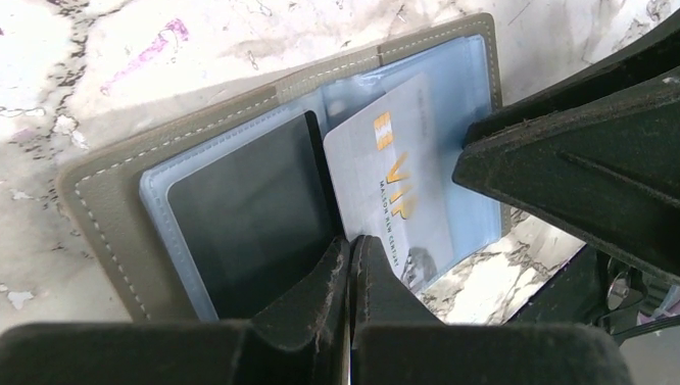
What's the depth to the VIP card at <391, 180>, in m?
The depth is 0.159 m.
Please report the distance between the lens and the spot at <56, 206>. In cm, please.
It's 11.4 cm away.
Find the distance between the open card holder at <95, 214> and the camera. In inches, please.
4.7 in, roughly.
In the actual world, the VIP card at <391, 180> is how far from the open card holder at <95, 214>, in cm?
About 9.1 cm apart.
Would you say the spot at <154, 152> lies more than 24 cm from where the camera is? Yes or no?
no
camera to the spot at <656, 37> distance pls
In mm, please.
138 mm, roughly.
